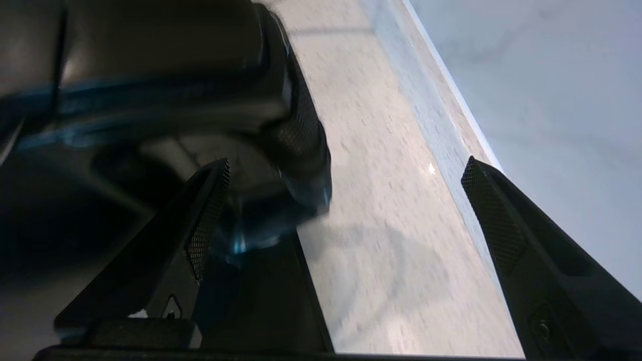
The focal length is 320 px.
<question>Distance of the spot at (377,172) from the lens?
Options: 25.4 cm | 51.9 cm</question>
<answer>25.4 cm</answer>
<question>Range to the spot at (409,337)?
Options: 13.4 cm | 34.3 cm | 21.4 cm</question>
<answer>21.4 cm</answer>
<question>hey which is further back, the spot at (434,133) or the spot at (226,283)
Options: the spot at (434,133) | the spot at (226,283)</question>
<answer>the spot at (434,133)</answer>
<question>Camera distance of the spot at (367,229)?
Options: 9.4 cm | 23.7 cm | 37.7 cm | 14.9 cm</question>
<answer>23.7 cm</answer>
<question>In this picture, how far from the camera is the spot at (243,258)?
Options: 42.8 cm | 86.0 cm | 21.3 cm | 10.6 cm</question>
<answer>21.3 cm</answer>
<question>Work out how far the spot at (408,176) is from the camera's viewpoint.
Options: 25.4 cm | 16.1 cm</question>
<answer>25.4 cm</answer>
